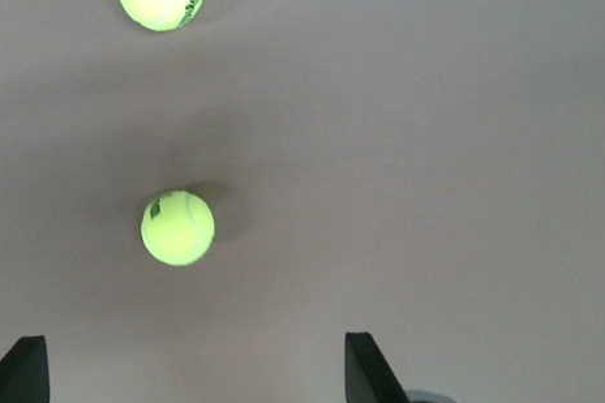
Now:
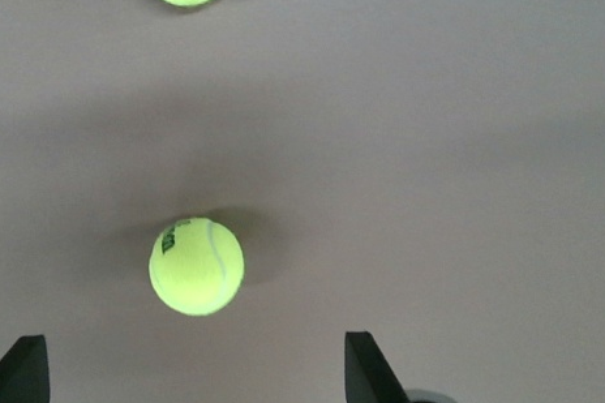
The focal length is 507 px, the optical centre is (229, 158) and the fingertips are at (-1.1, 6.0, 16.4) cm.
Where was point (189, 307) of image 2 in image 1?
[172, 259]
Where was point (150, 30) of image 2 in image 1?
[135, 46]
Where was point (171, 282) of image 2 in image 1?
[158, 240]
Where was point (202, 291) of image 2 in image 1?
[182, 247]
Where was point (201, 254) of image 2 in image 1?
[180, 220]
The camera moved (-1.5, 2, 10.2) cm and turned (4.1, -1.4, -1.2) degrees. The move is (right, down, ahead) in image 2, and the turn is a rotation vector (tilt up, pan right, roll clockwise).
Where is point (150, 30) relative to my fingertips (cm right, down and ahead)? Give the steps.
Match in image 1: (135, 46)
Lens distortion: small
With the camera's turn undone = (135, 46) rotated by (-4.1, 1.4, 1.2) degrees = (151, 82)
Shift in y = 82 − 30 = 52 px
Pixels from centre = 82 − 158 = -76 px
Depth = (focal length × move down − pixels from centre × move ahead) / shift = (507 × 2 − (-76) × 10.2) / 52 = (1014 − (-775.2)) / 52 = 1789.2 / 52 = 34.4 cm
Right of the camera = (x − centre x) × depth / focal length = (150 − 229) × 34.4 / 507 = -5.4 cm
Down from the camera = (y − centre y) × depth / focal length = (30 − 158) × 34.4 / 507 = -8.7 cm
From the fingertips = (right, down, depth) − fingertips = (-5.4, -8.7, 34.4) − (-1.1, 6.0, 16.4) = (-4.3, -14.7, 18.0) cm
Is that point where the fingertips would close? no
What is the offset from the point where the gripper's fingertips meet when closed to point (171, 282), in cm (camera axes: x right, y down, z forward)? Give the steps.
Match in image 1: (158, 240)
Lens distortion: small
With the camera's turn undone = (158, 240) rotated by (-4.1, 1.4, 1.2) degrees = (168, 276)
Shift in y = 276 − 282 = -6 px, too small to triangulate
Depth by eye ≈ 33.2 cm
Right of the camera = (x − centre x) × depth / focal length = (171 − 229) × 33.2 / 507 = -3.8 cm
Down from the camera = (y − centre y) × depth / focal length = (282 − 158) × 33.2 / 507 = 8.1 cm
From the fingertips = (right, down, depth) − fingertips = (-3.8, 8.1, 33.2) − (-1.1, 6.0, 16.4) = (-2.7, 2.1, 16.8) cm
Is that point where the fingertips would close? no
